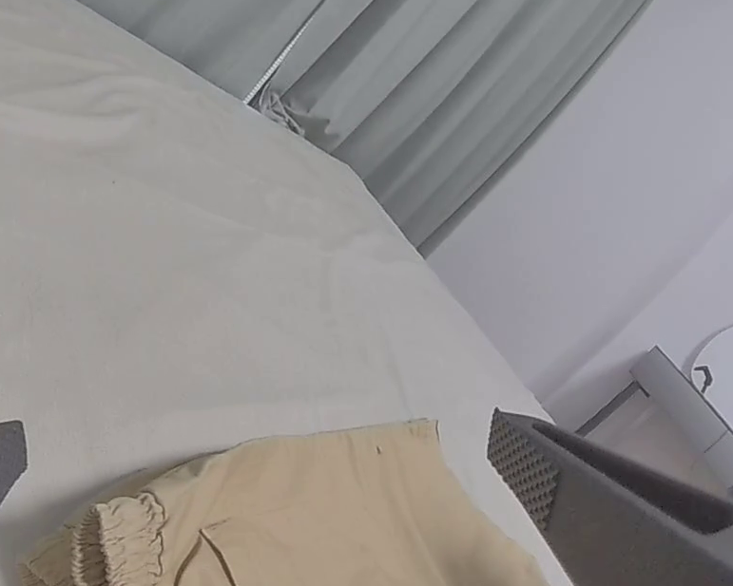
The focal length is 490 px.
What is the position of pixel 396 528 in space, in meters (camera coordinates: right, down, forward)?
(0.033, 0.211, 0.443)

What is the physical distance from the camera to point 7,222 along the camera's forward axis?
11.81 inches

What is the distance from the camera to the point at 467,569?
1.558 ft

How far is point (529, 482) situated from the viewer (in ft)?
0.32

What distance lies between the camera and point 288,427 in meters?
0.42

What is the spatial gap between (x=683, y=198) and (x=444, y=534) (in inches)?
83.18

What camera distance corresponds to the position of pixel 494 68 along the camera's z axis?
1.78 metres

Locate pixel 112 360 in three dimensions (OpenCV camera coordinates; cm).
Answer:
(-17.0, 5.2, 31.3)

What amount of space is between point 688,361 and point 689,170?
2.892 feet

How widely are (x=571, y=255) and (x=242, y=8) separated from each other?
1.77 metres

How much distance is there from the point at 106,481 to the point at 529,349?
2247 mm

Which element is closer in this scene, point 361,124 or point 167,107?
point 167,107

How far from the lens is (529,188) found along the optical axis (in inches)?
89.73

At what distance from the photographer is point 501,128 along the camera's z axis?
2092mm

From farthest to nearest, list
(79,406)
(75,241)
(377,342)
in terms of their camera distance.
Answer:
(377,342) → (75,241) → (79,406)

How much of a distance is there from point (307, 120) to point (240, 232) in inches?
38.30

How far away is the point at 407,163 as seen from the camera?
1.93 meters

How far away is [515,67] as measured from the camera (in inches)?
72.89

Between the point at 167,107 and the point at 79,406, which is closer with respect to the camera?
the point at 79,406

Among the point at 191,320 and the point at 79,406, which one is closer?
the point at 79,406

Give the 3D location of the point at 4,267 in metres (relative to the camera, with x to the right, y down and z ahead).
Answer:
(-0.240, -0.007, 0.276)

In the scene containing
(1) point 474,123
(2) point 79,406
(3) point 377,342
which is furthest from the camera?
(1) point 474,123

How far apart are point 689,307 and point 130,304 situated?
2487 millimetres
